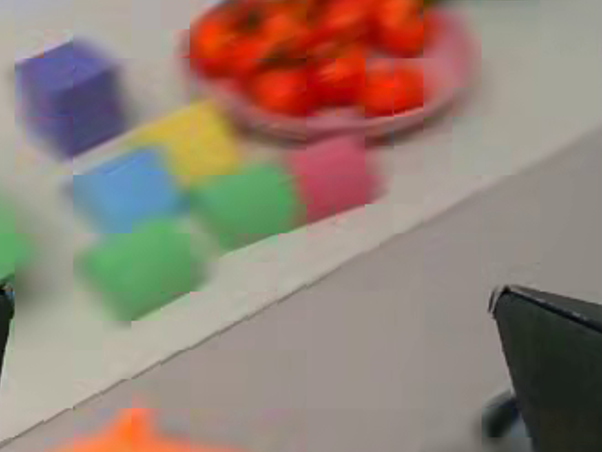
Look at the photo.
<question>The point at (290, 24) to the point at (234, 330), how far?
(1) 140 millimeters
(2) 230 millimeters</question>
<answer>(2) 230 millimeters</answer>
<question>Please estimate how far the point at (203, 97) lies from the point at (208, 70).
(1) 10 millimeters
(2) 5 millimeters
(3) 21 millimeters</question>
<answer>(3) 21 millimeters</answer>
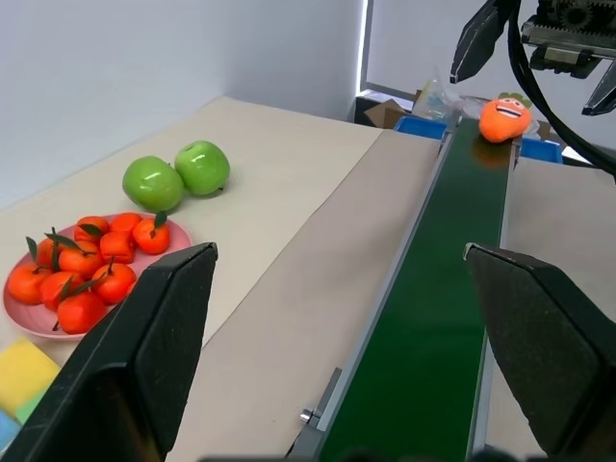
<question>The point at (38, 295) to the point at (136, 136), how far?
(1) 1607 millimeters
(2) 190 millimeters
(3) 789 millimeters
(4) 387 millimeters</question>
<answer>(4) 387 millimeters</answer>
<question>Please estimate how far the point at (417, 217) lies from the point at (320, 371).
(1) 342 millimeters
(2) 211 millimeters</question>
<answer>(2) 211 millimeters</answer>
